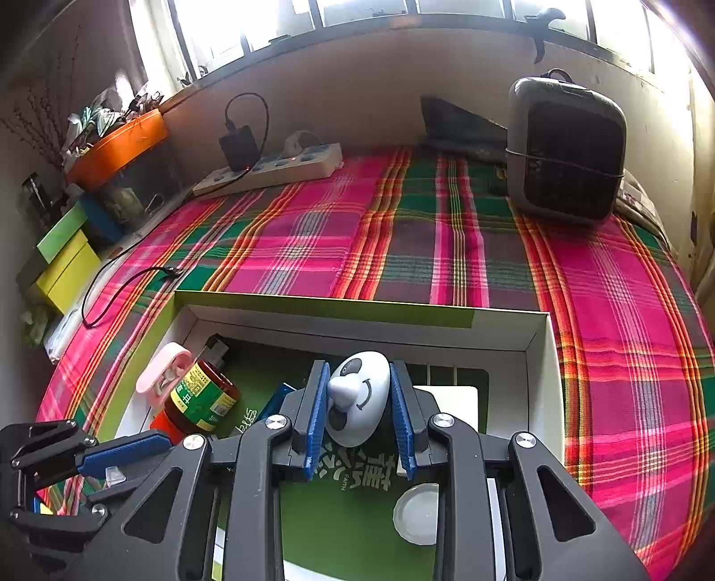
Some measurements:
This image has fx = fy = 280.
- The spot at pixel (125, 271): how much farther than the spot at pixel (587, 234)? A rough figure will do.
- around 12 cm
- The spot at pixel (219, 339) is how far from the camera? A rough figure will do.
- around 18 cm
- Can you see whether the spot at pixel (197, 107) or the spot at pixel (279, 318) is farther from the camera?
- the spot at pixel (197, 107)
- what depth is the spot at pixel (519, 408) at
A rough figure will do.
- around 11 cm
